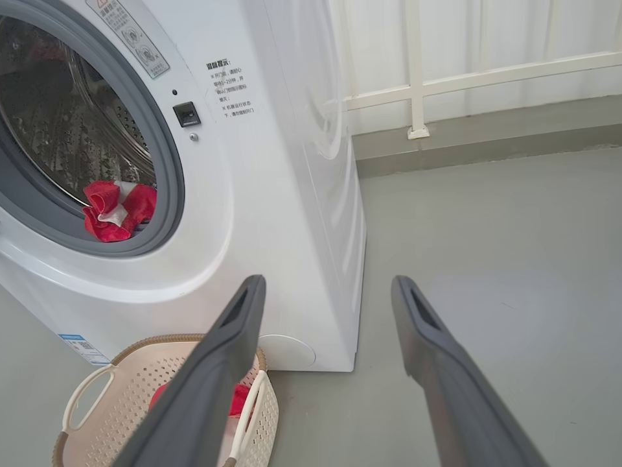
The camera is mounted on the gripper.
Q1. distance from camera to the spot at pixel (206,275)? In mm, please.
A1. 432 mm

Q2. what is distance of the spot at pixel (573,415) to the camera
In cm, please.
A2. 39.8 cm

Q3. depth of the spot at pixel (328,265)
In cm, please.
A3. 41.6 cm

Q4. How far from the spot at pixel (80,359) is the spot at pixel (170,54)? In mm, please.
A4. 783 mm

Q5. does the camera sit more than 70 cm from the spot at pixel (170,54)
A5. no

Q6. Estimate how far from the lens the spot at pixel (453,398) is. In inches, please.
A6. 2.5 in

